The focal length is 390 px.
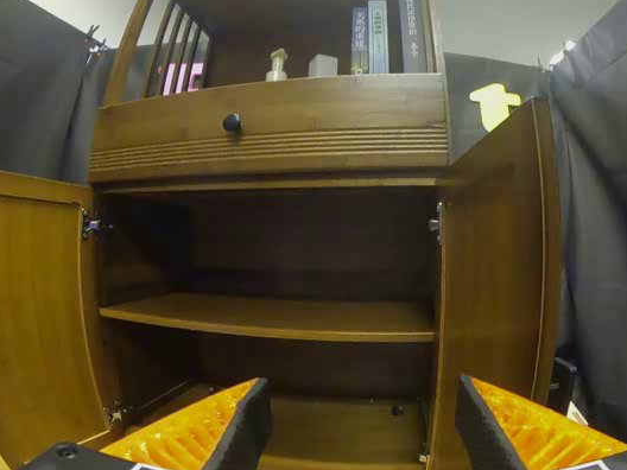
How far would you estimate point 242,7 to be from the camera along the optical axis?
2.585 feet

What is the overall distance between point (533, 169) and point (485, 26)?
69.04 inches

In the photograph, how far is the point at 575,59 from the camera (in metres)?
1.007

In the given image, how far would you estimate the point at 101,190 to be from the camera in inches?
22.33

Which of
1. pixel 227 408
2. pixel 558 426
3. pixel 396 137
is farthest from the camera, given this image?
pixel 396 137

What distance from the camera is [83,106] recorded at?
1.257 meters

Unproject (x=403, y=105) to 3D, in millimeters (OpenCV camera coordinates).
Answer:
(115, -195, 464)

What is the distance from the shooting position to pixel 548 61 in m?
1.305

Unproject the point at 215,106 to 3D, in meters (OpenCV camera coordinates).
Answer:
(-0.148, -0.211, 0.518)

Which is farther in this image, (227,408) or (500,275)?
(500,275)

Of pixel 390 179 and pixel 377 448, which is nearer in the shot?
pixel 390 179

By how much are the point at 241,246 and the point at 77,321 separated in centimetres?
47.5

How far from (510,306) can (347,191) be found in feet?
1.201

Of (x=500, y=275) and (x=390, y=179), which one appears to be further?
(x=390, y=179)

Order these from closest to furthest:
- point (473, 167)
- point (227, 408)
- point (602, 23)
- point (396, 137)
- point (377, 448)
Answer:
point (227, 408)
point (473, 167)
point (396, 137)
point (377, 448)
point (602, 23)

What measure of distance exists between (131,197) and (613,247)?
1.233 metres

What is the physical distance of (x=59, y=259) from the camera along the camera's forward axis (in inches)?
19.96

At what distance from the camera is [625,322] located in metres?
0.760

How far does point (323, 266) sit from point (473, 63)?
1.217m

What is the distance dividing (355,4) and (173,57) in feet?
1.503

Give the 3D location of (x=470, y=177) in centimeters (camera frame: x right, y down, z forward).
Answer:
(13.7, -5.7, 30.9)

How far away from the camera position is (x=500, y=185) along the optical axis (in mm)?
234

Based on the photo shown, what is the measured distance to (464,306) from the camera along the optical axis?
1.096 ft
